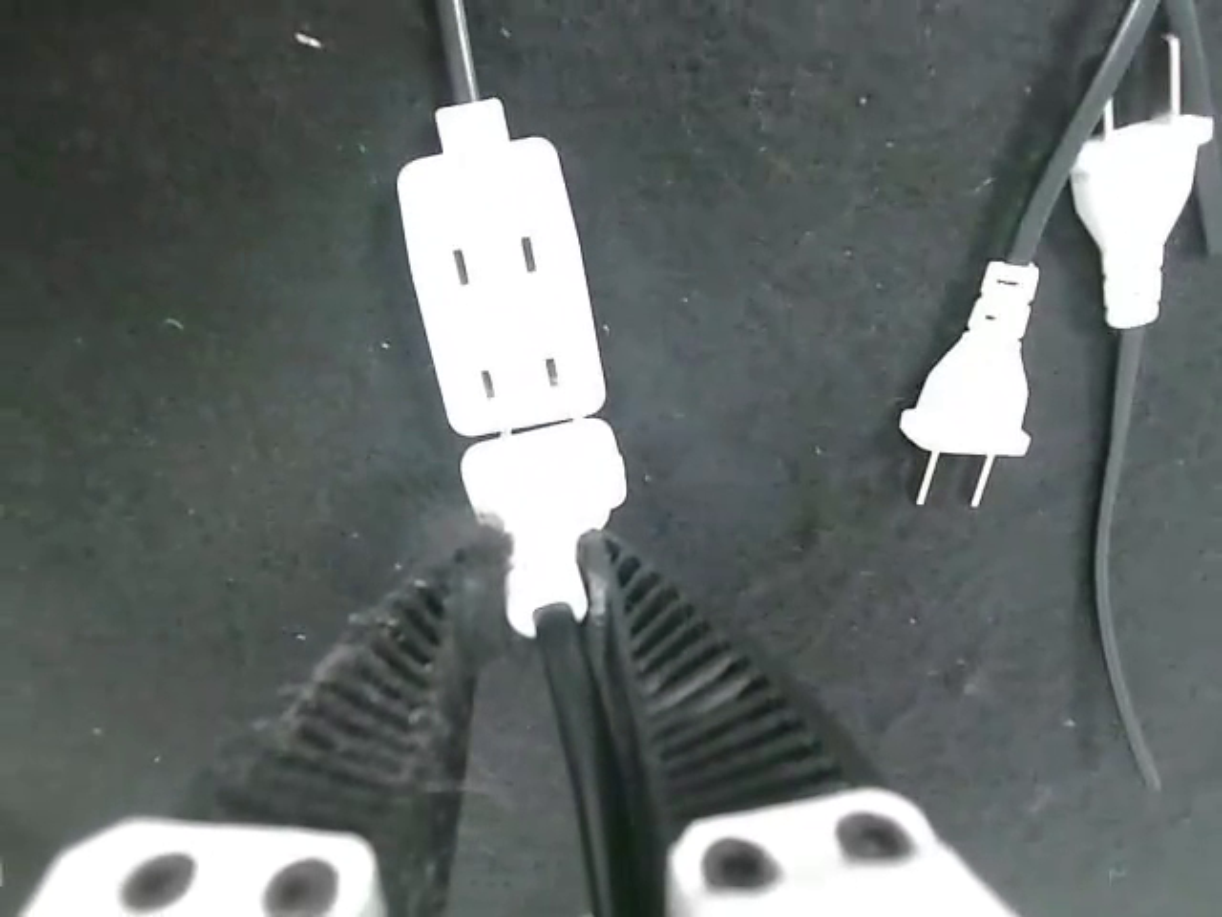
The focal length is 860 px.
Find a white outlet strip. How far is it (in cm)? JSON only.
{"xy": [489, 230], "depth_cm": 14.5}
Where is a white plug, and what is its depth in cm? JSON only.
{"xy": [1131, 180], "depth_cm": 16.0}
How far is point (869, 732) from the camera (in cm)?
22.1
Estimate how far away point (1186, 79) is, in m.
0.159
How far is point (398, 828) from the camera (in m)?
0.079
